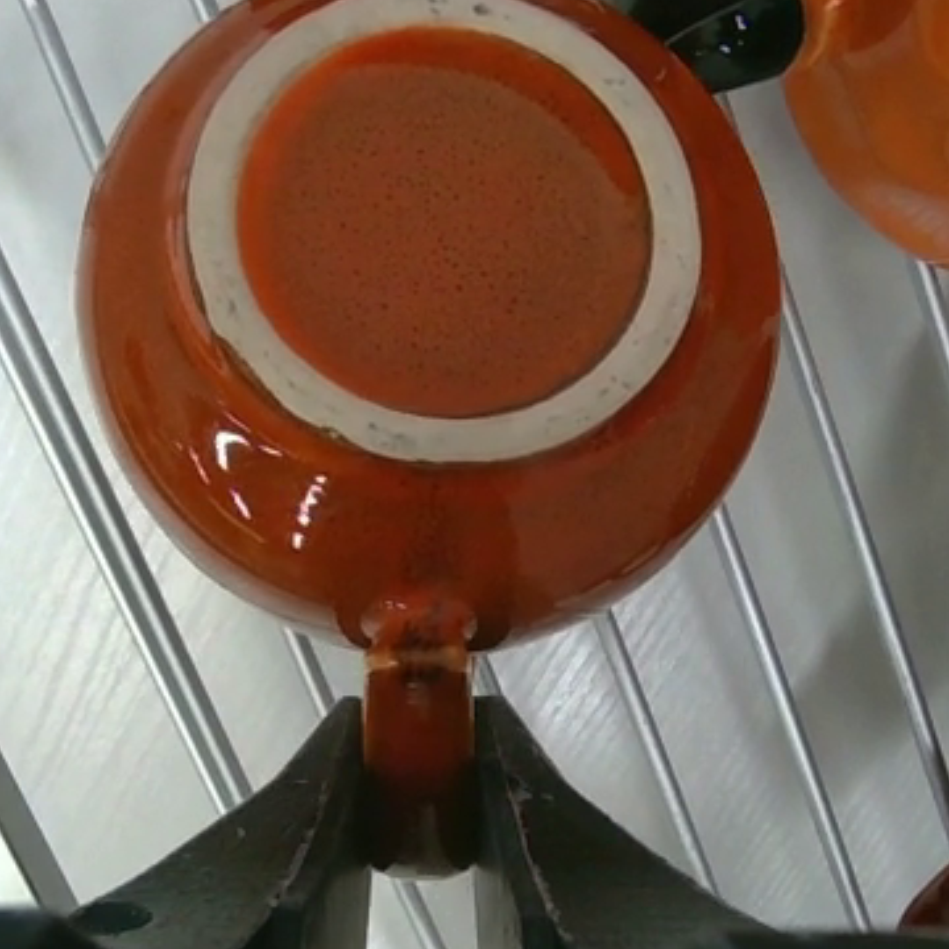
In reality, the red mug near x=428, y=259 is seven centimetres wide.
